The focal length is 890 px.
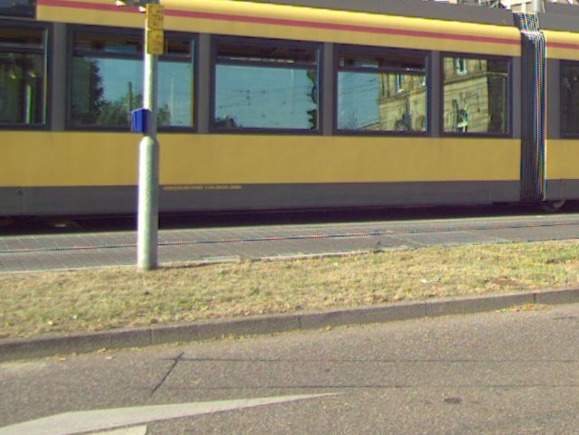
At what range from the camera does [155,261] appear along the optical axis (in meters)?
7.92

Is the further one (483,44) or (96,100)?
(483,44)

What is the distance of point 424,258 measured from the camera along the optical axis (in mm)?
7954

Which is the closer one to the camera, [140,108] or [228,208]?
[140,108]

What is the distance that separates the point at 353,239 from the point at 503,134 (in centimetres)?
455

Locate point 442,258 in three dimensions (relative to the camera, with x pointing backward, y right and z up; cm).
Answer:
(-788, 136, -35)

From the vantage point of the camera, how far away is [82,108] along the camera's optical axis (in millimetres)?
11459

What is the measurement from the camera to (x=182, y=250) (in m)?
9.59

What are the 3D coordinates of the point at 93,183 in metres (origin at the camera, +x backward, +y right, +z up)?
(-11.67, -2.38, 0.44)

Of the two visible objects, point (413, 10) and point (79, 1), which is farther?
point (413, 10)

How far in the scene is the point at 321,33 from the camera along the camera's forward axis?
12.6m

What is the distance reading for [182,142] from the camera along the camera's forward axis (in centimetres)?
1201

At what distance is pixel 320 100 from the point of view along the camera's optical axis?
15.3 meters

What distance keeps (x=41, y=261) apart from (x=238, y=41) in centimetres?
453

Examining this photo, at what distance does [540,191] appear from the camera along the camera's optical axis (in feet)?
47.7

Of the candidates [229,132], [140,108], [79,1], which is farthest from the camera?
[229,132]

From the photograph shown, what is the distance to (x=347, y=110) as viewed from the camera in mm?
12844

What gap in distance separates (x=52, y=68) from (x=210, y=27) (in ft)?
9.87

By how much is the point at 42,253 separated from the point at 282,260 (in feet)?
8.73

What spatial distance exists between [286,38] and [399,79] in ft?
13.3

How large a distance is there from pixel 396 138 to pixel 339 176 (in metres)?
1.08

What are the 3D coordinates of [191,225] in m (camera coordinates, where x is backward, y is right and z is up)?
(-11.62, -1.19, -0.07)

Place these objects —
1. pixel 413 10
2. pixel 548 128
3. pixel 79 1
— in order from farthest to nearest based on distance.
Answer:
pixel 548 128, pixel 413 10, pixel 79 1
